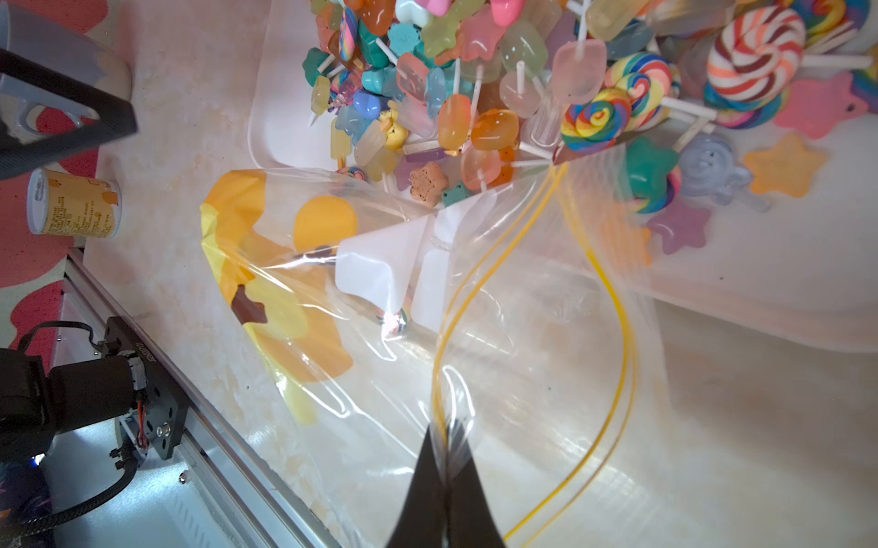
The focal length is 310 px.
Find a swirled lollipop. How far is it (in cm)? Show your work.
Location: (596, 122)
Edge pixels: (588, 103), (609, 146)
Span in the image = sqrt((609 - 588)^2 + (146 - 103)^2) = 48 px
Physical span ≈ 1.8 cm
Distance from the camera = focal length * physical span / span in the image = 310 * 1.8 / 48 = 11.6 cm
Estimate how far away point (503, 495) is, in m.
0.16
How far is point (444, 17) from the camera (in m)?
0.14
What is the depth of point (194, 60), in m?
0.32
